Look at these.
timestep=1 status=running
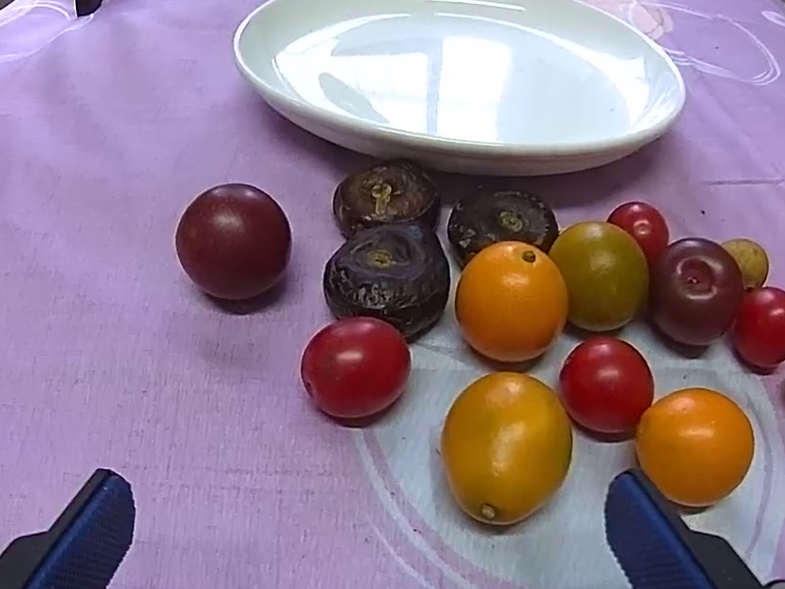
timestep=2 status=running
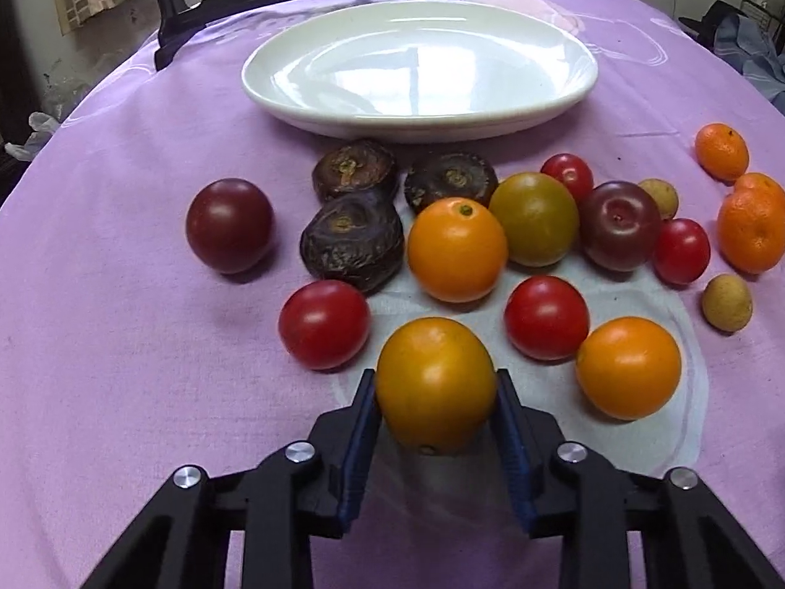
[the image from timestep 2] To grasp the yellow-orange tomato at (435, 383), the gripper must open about 3 cm.
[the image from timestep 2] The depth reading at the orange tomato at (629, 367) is 10 cm.
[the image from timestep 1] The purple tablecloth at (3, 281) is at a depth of 21 cm.
